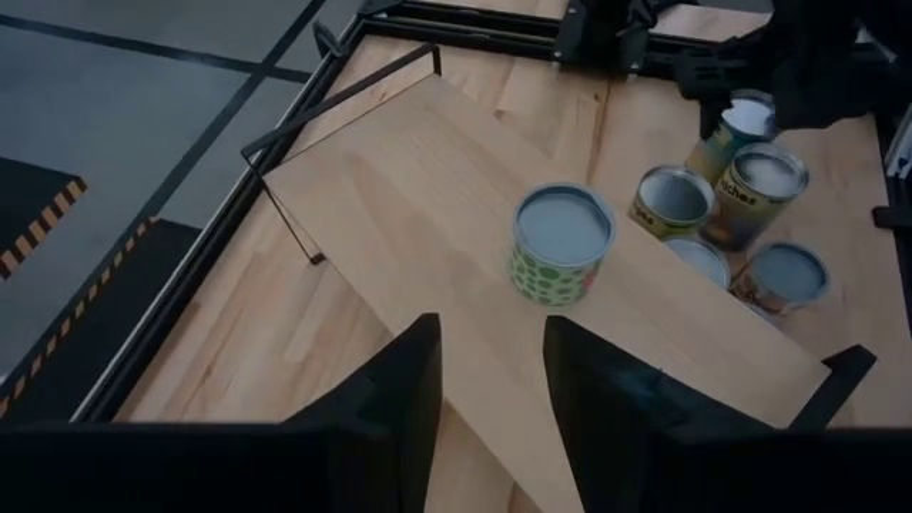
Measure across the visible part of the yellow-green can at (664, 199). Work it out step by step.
Actual size ≈ 6.3 cm
Opposite edges: (638, 186), (703, 219)
Size in the image = √((703 - 638)² + (219 - 186)²) = 73 px
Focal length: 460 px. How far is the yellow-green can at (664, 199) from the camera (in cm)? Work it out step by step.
Depth = focal length × actual size / size in the image = 460 × 6.3 / 73 = 39.7 cm
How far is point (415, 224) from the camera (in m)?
0.366
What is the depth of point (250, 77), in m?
2.020
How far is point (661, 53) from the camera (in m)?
0.653
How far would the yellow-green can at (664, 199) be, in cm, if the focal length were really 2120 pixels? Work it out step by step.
Depth = focal length × actual size / size in the image = 2120 × 6.3 / 73 = 183.0 cm
